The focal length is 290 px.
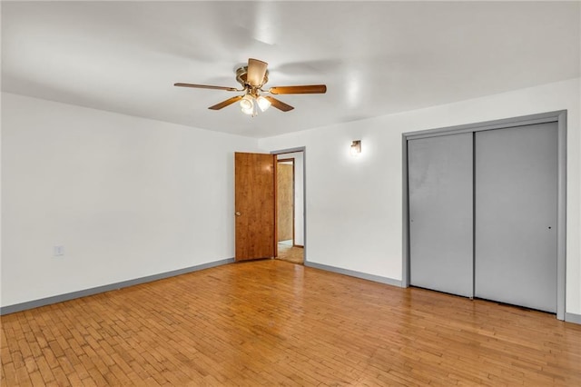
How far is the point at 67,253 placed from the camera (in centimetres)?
370

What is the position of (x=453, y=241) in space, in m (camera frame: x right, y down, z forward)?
(2.14, 0.63, 3.80)

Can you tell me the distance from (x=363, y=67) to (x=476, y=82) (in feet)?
4.29

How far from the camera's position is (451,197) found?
12.5 ft

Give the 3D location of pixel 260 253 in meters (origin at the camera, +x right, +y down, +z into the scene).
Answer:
(-0.59, 1.18, 5.78)

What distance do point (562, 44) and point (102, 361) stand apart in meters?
4.41

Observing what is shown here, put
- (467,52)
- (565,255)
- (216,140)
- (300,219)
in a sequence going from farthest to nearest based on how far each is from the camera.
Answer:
(300,219)
(216,140)
(565,255)
(467,52)

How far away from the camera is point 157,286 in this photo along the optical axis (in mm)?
4230

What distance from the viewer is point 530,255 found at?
3.30m

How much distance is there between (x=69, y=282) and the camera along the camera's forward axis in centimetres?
371

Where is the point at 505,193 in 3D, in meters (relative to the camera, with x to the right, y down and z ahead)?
(2.57, 0.01, 3.47)

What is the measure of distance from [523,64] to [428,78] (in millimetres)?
764

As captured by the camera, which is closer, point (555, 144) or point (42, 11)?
point (42, 11)

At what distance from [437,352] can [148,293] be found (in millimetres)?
3485

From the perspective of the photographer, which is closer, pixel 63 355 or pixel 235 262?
pixel 63 355

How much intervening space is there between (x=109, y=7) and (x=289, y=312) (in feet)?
10.1

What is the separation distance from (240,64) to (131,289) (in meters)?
3.46

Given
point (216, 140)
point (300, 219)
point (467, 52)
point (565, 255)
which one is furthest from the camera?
point (300, 219)

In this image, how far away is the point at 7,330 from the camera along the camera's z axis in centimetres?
289

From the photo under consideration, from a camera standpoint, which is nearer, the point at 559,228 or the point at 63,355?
the point at 63,355

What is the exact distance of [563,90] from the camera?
2992mm

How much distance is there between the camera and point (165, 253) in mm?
4668

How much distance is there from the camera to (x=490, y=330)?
285cm
